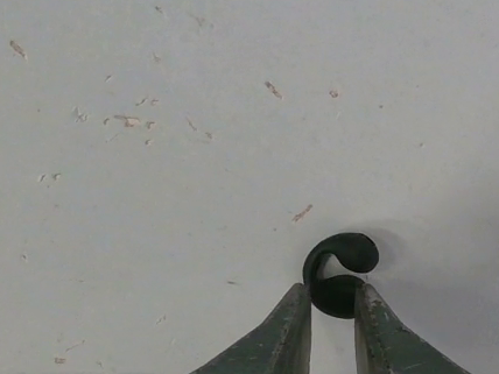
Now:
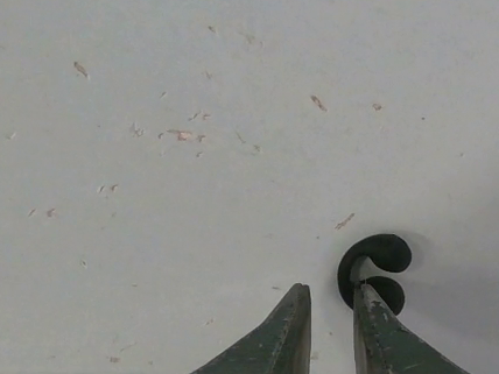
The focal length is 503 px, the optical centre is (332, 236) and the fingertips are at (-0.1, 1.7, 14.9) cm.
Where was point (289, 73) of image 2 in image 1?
[242, 58]
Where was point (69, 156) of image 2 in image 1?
[6, 142]
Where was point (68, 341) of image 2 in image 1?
[8, 341]
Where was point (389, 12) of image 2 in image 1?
out of view
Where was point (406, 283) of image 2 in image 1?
[370, 279]
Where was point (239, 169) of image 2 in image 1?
[191, 158]
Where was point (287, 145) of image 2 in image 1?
[241, 132]
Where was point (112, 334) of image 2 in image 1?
[56, 333]
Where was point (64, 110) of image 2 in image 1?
[0, 92]
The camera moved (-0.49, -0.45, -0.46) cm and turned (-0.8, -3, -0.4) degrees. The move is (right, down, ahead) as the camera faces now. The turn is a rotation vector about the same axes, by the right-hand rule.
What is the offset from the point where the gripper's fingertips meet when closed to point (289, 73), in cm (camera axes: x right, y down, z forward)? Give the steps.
Match in image 1: (242, 58)
Lens distortion: small
With the camera's turn undone = (242, 58) rotated by (0.8, 3, 0.4) degrees = (270, 51)
Parallax in y = 51 - 73 = -22 px
Pixels from centre = 51 - 236 = -185 px
Depth = (focal length * move down - pixels from centre * move ahead) / parallax = (503 * (-0.45) - (-185) * (-0.46)) / (-22) = (-226.35 - 85.1) / (-22) = -311.45 / (-22) = 14.2 cm
Right of the camera = (x - centre x) * depth / focal length = (289 - 332) * 14.2 / 503 = -1.2 cm
Down from the camera = (y - centre y) * depth / focal length = (73 - 236) * 14.2 / 503 = -4.6 cm
From the fingertips = (right, down, depth) - fingertips = (-1.2, -4.6, 14.2) - (-0.1, 1.7, 14.9) = (-1.1, -6.3, -0.7) cm
Would the fingertips close on that exact spot? no
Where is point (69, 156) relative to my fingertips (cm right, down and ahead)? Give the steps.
Match in image 1: (6, 142)
Lens distortion: small
With the camera's turn undone = (6, 142) rotated by (0.8, 3, 0.4) degrees = (42, 136)
Parallax in x = 42 - 69 = -27 px
Pixels from centre = 42 - 332 = -290 px
Depth = (focal length * move right - pixels from centre * move ahead) / parallax = (503 * (-0.49) - (-290) * (-0.46)) / (-27) = (-246.47 - 133.4) / (-27) = -379.87 / (-27) = 14.1 cm
Right of the camera = (x - centre x) * depth / focal length = (69 - 332) * 14.1 / 503 = -7.4 cm
Down from the camera = (y - centre y) * depth / focal length = (156 - 236) * 14.1 / 503 = -2.2 cm
From the fingertips = (right, down, depth) - fingertips = (-7.4, -2.2, 14.1) - (-0.1, 1.7, 14.9) = (-7.3, -3.9, -0.8) cm
Would the fingertips close on that exact spot? no
